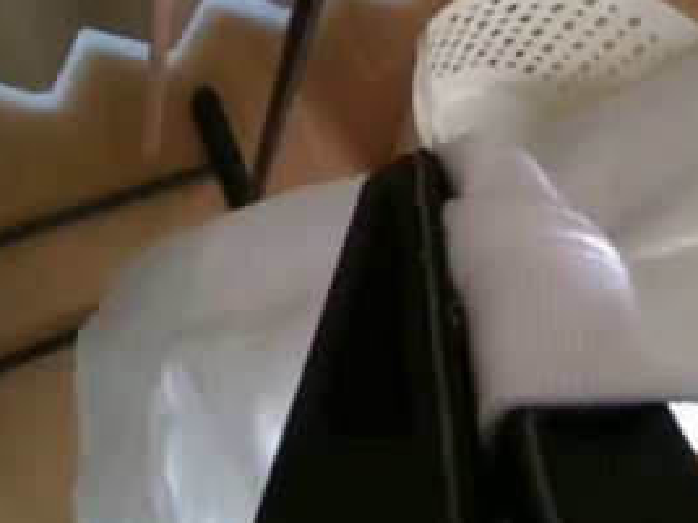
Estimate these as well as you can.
### Quick check: how far is the spot at pixel 74,63 from the spot at pixel 61,123? Give it in feet. Answer in JSON.
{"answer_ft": 0.3}

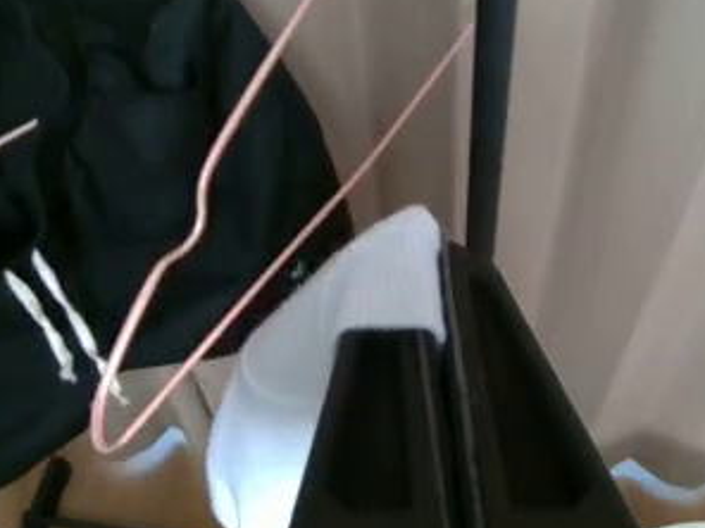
### Quick check: how far is the spot at pixel 215,39 from the spot at pixel 622,315? Give it in feet. Answer in JSON.
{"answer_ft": 2.2}

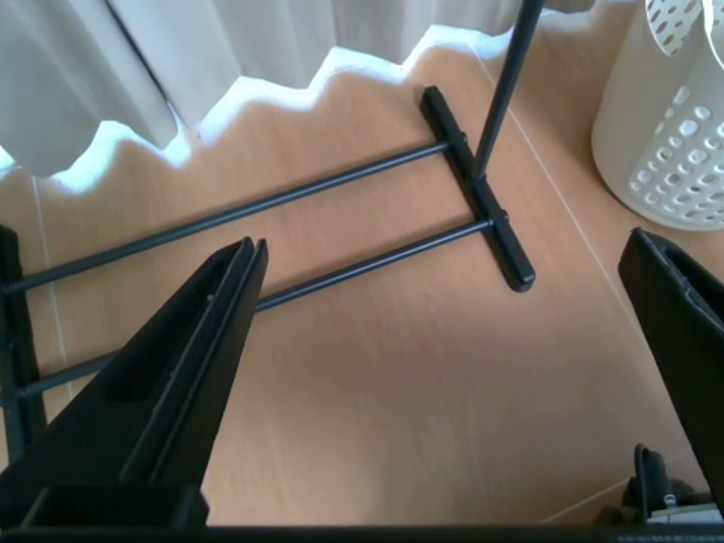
### Quick check: how far is the spot at pixel 480,435 from the spot at pixel 94,444? Give it in feet. Answer in JSON.
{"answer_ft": 2.2}

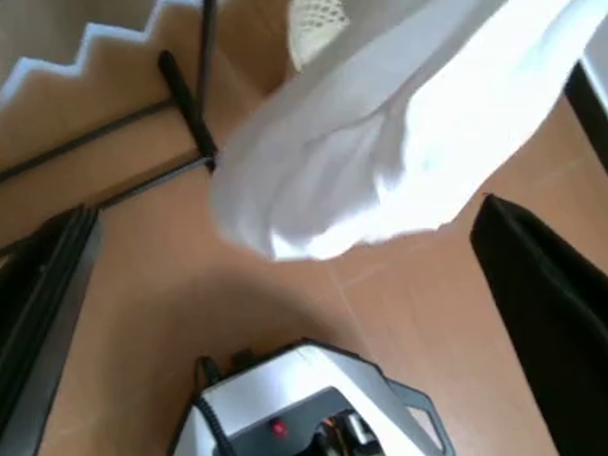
### Quick check: how far is the spot at pixel 135,337 from the spot at pixel 217,256? Give it in feet. Answer in JSON.
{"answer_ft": 0.9}

